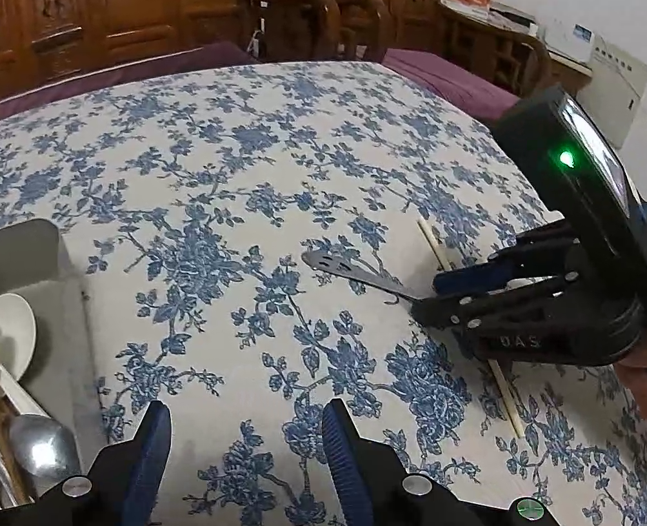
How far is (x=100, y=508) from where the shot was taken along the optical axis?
0.198 feet

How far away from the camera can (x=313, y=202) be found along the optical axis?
1.092ft

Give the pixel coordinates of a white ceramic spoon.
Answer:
[10, 323]

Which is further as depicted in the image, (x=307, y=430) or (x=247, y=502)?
(x=307, y=430)

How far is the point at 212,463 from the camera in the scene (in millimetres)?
168

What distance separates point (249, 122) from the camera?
0.44 metres

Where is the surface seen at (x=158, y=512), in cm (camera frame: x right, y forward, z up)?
(-7.3, 14.5, -11.5)

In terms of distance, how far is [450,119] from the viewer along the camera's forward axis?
0.55 m

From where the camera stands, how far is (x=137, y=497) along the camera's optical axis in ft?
0.23

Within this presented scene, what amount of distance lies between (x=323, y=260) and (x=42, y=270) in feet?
0.65

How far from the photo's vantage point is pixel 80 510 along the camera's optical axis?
56 mm

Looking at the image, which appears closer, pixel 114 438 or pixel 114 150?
pixel 114 438

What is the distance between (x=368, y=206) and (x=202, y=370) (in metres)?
0.20

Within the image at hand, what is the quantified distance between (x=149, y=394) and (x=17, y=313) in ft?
0.31

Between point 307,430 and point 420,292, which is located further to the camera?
point 420,292

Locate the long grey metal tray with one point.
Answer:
(35, 253)

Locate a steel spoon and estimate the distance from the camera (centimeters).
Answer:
(42, 445), 14.1 centimeters

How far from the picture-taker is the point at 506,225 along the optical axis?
1.180 ft

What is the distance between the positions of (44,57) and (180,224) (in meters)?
1.06

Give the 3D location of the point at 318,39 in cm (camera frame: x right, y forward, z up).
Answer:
(1.1, 74.0, 46.7)
